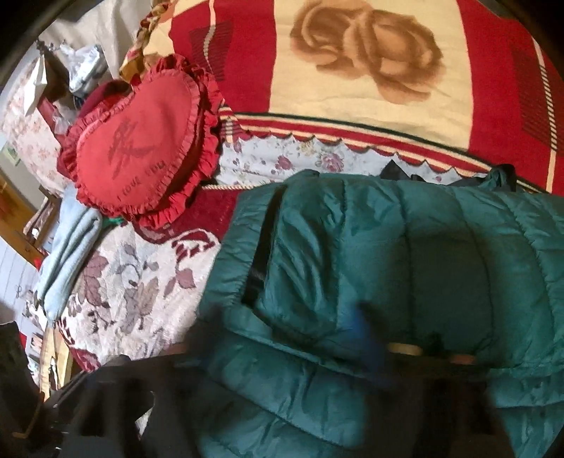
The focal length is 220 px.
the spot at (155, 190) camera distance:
36 cm
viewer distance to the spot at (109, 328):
32 cm
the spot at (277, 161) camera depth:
31 cm
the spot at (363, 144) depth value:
23 cm
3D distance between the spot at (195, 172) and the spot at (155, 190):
9 cm
